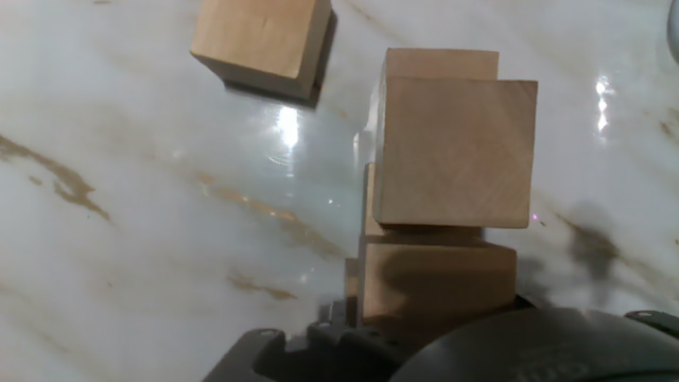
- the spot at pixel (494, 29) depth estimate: 31 cm
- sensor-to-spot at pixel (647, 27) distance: 31 cm
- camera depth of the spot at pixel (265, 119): 30 cm
